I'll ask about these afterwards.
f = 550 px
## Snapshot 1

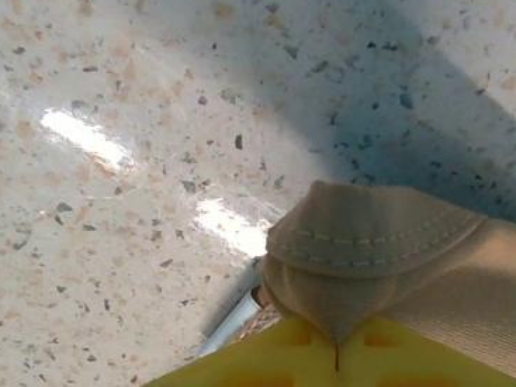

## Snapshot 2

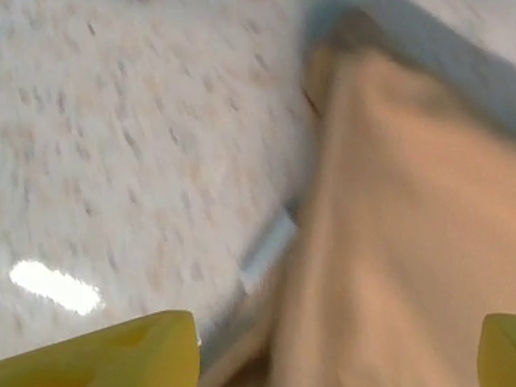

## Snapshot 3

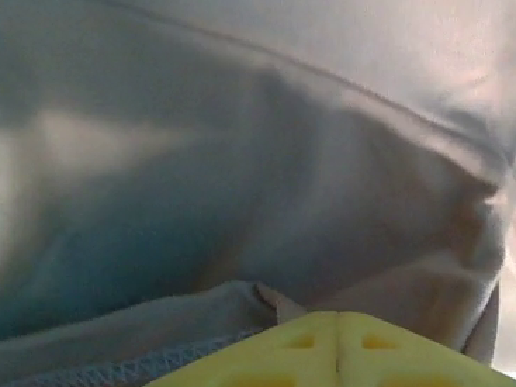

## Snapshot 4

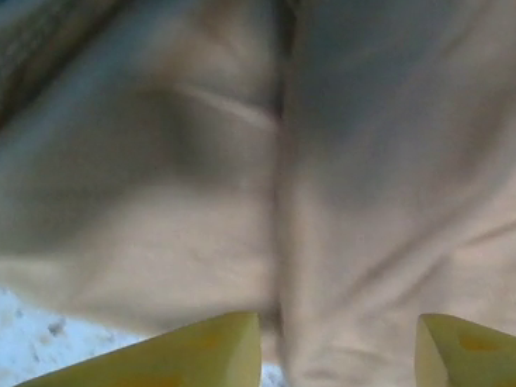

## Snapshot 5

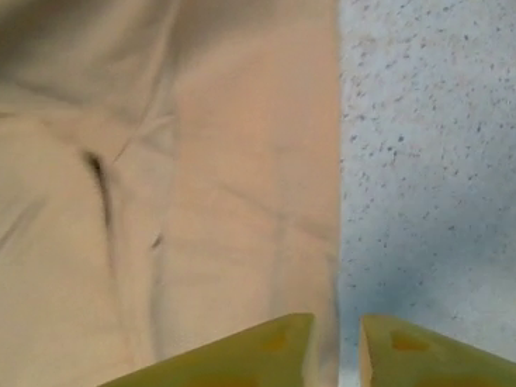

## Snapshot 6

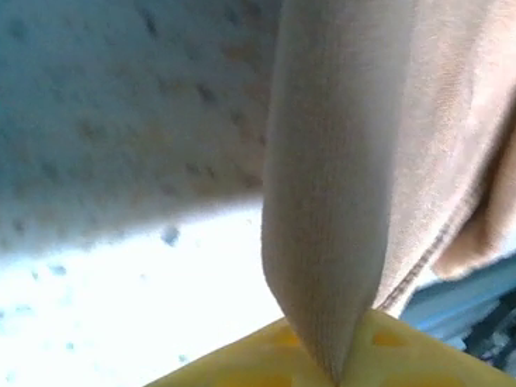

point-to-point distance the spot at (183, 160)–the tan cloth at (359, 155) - 3.1 centimeters
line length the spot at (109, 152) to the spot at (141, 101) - 0.9 centimeters
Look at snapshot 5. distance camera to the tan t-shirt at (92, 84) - 19.1 centimeters
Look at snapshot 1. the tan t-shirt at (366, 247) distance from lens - 10.1 centimeters
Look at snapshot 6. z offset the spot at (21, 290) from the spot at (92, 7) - 3.3 centimeters
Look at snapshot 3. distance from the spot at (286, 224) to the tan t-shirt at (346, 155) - 2.5 centimeters
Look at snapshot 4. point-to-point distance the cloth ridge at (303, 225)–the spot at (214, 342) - 3.6 centimeters
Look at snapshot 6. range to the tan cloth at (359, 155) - 6.9 centimeters
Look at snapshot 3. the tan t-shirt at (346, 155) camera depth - 15.1 centimeters
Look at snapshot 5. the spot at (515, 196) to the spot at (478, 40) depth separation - 11.1 centimeters
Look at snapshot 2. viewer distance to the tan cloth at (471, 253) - 16.9 centimeters
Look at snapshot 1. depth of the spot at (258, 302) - 14.1 centimeters
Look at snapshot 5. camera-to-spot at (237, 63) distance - 21.8 centimeters
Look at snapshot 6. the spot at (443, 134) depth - 11.0 centimeters
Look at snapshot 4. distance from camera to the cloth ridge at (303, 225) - 11.1 centimeters
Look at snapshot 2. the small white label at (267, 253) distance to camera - 16.9 centimeters
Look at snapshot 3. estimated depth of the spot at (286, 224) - 15.4 centimeters
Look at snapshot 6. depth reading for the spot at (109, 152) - 8.0 centimeters
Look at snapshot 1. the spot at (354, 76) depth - 11.1 centimeters
